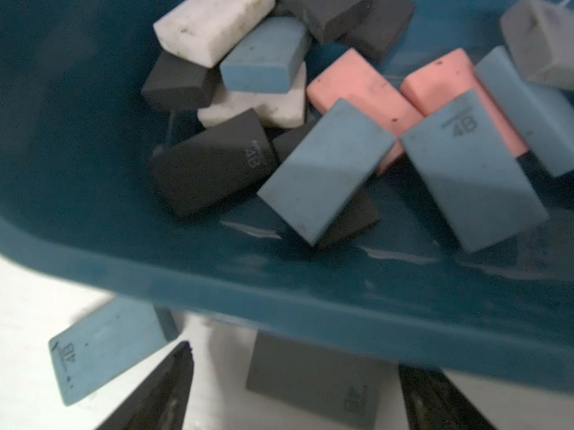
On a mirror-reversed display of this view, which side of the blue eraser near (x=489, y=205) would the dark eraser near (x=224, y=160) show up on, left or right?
right
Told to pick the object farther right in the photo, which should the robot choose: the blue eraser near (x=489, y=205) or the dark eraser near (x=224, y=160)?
the blue eraser
